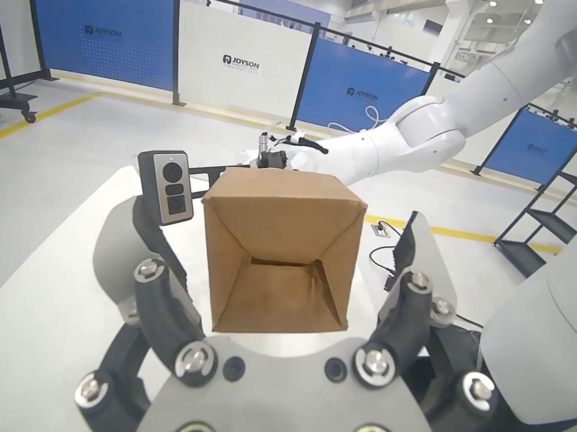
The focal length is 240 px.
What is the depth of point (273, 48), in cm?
247.0
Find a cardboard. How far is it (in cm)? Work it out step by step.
Position in the image: (282, 233)
Edge pixels: (207, 249), (357, 251)
Size in pixels = sqrt((357 - 207)**2 + (251 - 249)**2) = 150 px
Actual size ~ 7.3 cm
Distance from the camera = focal length * actual size / size in pixels = 240 * 7.3 / 150 = 11.7 cm
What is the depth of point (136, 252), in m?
0.083
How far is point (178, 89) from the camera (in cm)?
273.2
